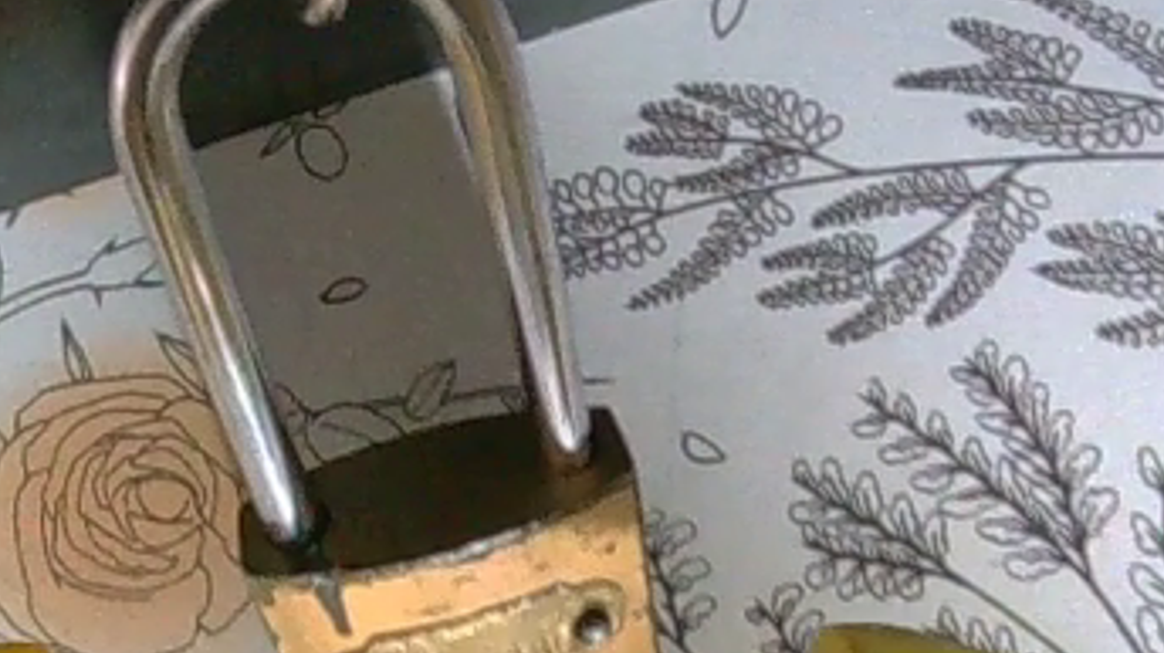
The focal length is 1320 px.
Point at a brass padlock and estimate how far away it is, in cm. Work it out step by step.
Position in the image: (448, 580)
Endpoints: (208, 377), (557, 269)
Apparent span = √((557 − 208)² + (377 − 269)²) = 365 px
True span ≈ 2.4 cm
Depth = focal length × true span / apparent span = 1320 × 2.4 / 365 = 8.7 cm
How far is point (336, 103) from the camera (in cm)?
12.7
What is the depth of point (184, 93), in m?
0.11
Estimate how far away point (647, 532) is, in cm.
12.0
